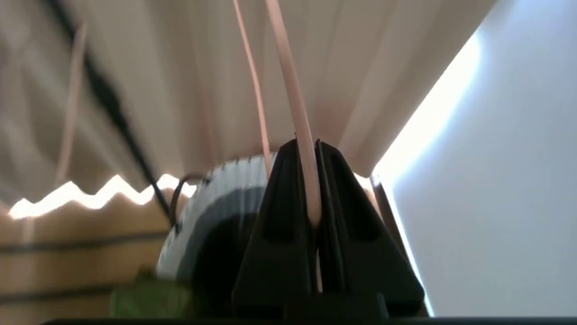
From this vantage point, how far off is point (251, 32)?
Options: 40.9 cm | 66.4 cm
66.4 cm
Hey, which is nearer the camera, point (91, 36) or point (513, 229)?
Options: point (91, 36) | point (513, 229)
point (91, 36)
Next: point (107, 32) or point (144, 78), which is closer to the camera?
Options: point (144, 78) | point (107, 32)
point (107, 32)
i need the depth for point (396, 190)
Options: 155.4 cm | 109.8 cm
109.8 cm
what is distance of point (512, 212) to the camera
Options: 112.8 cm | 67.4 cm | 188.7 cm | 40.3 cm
67.4 cm
